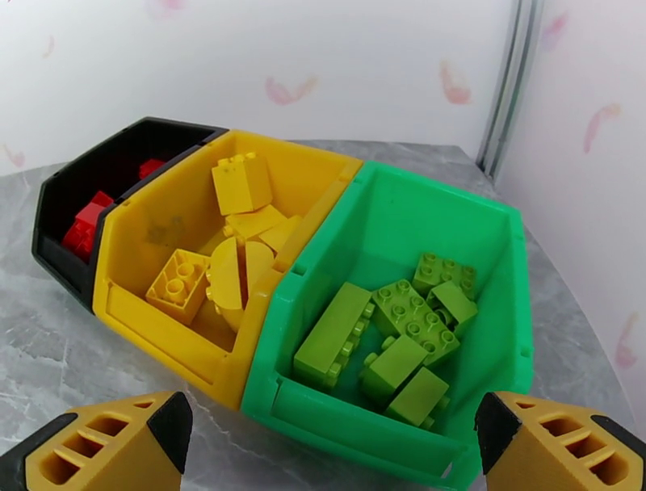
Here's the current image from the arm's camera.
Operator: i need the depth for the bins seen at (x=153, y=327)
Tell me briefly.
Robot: About 165 mm from the camera.
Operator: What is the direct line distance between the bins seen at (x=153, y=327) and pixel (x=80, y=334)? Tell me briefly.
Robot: I get 97 mm.
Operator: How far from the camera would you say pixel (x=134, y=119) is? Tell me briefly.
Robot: The depth is 378 mm.
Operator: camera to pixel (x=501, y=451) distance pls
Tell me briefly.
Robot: Close to 75 mm.
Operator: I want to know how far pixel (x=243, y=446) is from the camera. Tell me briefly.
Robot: Estimated at 160 mm.
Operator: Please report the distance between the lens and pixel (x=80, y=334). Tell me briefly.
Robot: Close to 193 mm.
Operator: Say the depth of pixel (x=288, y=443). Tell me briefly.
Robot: 165 mm, roughly.
